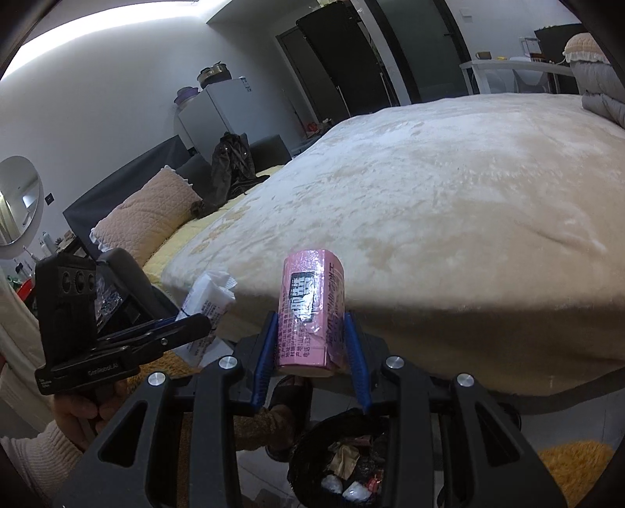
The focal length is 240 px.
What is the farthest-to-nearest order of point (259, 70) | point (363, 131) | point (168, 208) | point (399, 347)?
1. point (259, 70)
2. point (168, 208)
3. point (363, 131)
4. point (399, 347)

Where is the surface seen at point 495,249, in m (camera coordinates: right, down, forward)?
(0.171, -0.009, 0.173)

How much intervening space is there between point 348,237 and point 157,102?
2213 mm

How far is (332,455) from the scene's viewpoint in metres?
0.441

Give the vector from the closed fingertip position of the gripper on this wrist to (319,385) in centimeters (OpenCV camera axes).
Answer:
(3.0, 34.0, 52.2)

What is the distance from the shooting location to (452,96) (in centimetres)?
147.8

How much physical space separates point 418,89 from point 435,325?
230.9 centimetres

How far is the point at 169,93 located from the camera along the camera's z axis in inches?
59.15

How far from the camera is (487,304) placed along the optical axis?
0.145 meters

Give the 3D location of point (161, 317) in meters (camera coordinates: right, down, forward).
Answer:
(-0.606, 0.238, 0.833)

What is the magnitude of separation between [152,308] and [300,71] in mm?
3891

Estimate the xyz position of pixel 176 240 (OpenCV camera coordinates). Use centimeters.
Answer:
(-66.7, -9.8, 107.5)

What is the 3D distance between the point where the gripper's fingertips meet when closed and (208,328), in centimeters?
8.9

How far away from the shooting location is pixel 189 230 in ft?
3.630

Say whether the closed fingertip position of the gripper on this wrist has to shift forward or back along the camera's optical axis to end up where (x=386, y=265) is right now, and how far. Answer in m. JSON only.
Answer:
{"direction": "forward", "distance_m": 0.095}

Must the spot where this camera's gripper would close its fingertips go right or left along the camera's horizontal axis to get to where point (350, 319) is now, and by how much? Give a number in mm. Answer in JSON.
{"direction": "right", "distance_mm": 19}

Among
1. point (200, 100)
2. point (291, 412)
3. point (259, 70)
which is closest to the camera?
point (291, 412)

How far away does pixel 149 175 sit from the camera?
147.5 cm

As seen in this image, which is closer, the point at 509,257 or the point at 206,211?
the point at 509,257

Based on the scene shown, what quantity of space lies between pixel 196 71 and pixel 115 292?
2.255 metres

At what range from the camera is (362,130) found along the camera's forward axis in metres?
0.807

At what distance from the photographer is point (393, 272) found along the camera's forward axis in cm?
21.3

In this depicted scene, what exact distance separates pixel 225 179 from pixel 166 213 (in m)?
0.422

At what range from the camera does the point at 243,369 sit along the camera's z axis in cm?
7.8

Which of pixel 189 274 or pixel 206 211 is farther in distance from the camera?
pixel 206 211

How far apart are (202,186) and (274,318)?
64.51 inches

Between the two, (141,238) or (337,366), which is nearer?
(337,366)
